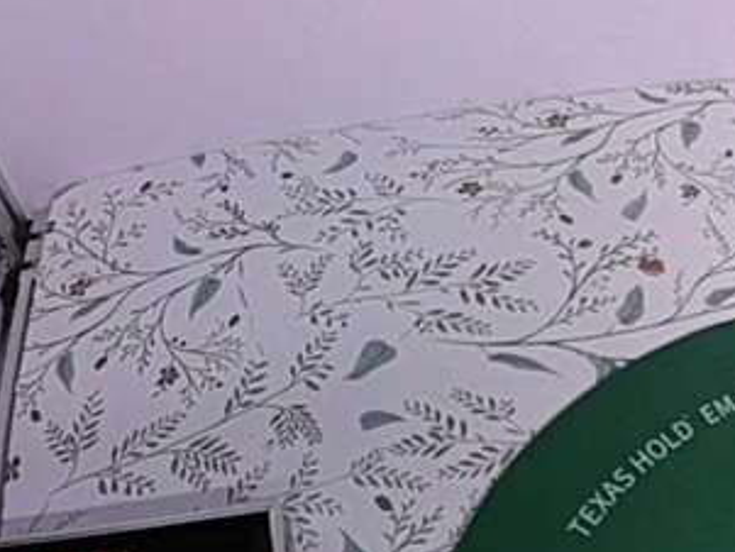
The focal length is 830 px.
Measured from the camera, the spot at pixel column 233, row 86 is 0.557 m away.
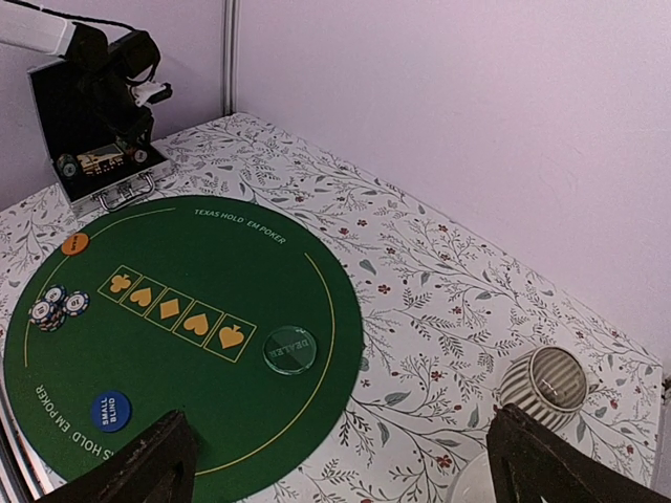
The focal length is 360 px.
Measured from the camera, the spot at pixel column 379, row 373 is 0.389 m away.
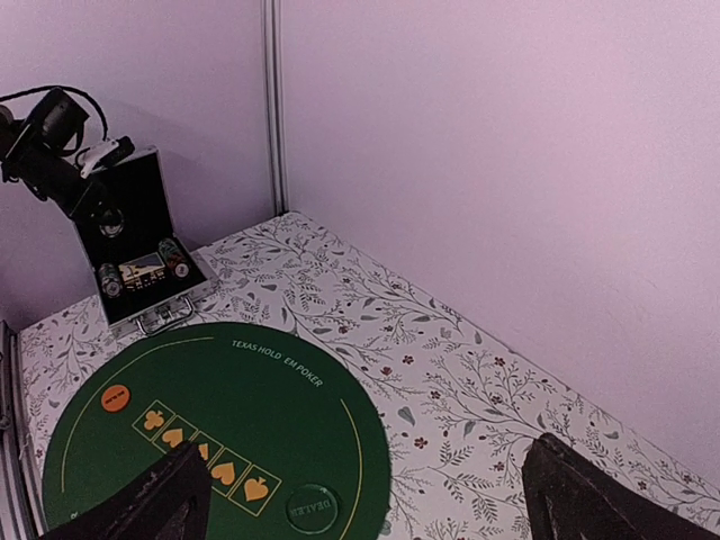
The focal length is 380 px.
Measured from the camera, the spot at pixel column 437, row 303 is 0.673 m away.
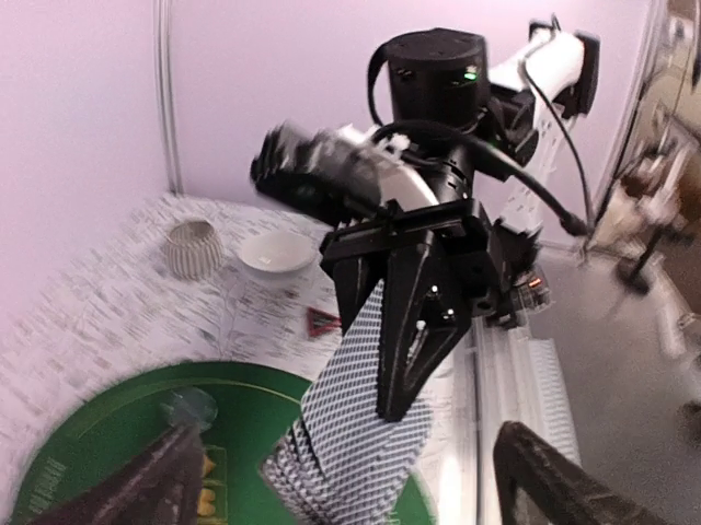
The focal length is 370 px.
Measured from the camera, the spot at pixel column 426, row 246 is 0.172 m away.
